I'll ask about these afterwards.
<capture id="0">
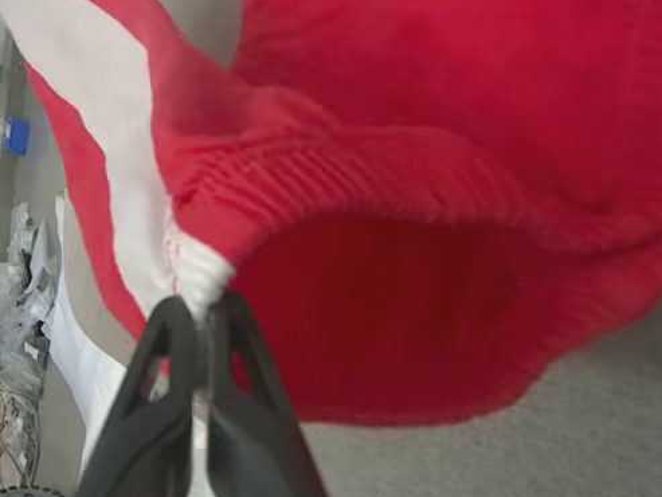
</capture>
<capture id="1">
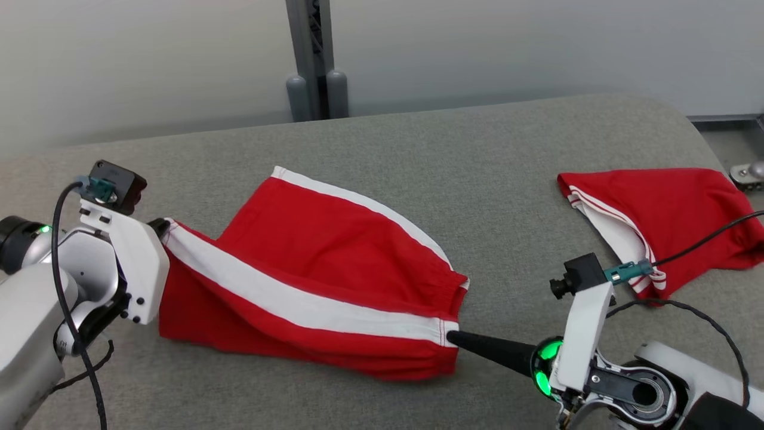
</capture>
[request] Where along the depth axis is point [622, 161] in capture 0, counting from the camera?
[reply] 165 mm
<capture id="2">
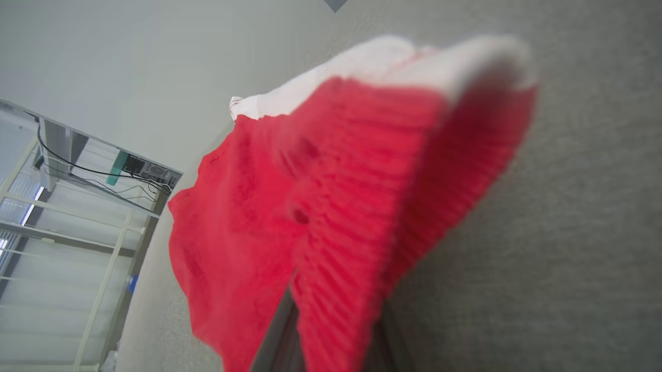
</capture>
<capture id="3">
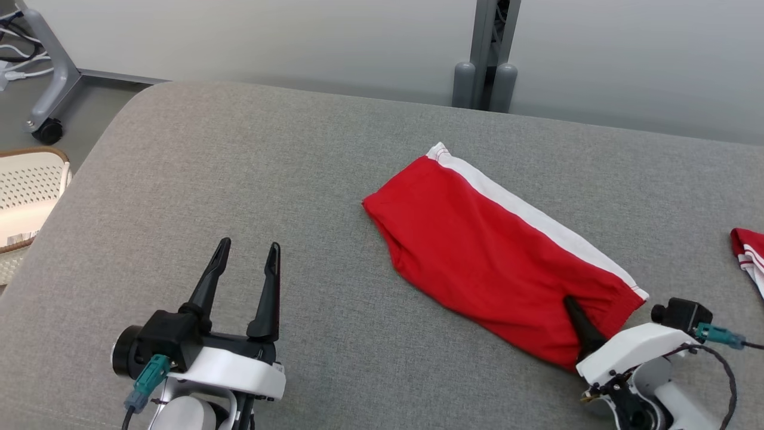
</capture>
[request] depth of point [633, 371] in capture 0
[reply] 176 mm
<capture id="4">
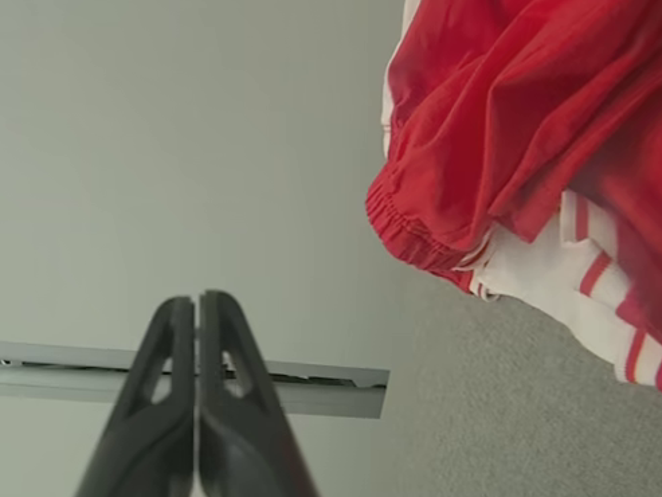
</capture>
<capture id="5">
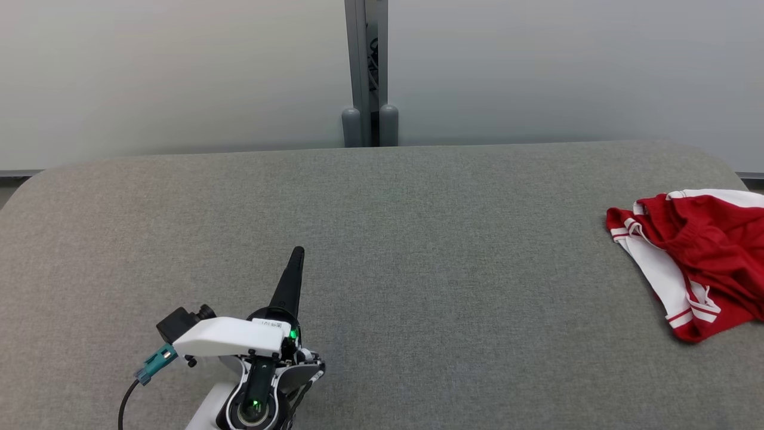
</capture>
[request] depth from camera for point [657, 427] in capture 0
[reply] 171 mm
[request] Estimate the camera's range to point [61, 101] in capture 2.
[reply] 741 mm
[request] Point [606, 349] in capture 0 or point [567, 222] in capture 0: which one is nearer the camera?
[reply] Point [567, 222] in capture 0
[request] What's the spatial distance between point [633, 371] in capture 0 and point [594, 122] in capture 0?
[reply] 61 mm
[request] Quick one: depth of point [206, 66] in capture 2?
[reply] 627 mm
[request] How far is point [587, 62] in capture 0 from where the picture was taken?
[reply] 173 mm
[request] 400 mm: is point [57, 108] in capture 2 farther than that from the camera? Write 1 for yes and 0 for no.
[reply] 1
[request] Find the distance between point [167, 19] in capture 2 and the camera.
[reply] 530 mm
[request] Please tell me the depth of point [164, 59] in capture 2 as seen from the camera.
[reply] 615 mm
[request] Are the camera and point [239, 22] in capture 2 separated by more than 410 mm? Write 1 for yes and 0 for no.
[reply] 1
